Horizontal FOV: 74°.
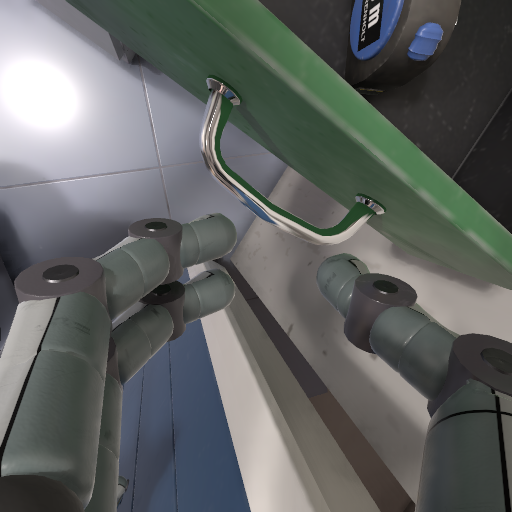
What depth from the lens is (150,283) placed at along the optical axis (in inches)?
3.67

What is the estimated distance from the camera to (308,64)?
128 mm

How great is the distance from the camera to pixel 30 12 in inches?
27.28

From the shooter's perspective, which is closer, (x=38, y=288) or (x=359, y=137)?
(x=38, y=288)

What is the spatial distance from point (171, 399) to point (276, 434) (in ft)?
0.959

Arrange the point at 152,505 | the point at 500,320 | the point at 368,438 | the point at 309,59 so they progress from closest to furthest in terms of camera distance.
1. the point at 309,59
2. the point at 500,320
3. the point at 368,438
4. the point at 152,505

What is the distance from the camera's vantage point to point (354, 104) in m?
0.136

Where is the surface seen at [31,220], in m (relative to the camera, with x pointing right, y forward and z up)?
(-0.518, 0.784, 0.082)

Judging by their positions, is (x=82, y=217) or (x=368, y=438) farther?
(x=82, y=217)

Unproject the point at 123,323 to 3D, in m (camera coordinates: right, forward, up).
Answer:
(-0.038, 0.097, -0.019)

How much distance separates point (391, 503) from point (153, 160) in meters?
1.551

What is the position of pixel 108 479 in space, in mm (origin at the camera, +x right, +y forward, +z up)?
(-28, 64, -42)

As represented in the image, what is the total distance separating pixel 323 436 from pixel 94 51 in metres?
0.850

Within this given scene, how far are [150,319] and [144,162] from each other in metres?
0.791

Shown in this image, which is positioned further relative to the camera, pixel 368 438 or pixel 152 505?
pixel 152 505

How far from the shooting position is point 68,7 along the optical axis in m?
0.540

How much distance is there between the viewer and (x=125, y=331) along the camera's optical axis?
96 millimetres

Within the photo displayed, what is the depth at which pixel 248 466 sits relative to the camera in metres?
0.246

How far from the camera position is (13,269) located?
0.799 metres

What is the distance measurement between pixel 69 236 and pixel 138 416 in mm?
471

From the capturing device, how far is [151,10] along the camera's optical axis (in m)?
0.139

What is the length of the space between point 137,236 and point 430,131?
0.261m

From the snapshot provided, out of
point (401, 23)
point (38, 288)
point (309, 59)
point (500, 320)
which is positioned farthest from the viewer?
point (500, 320)
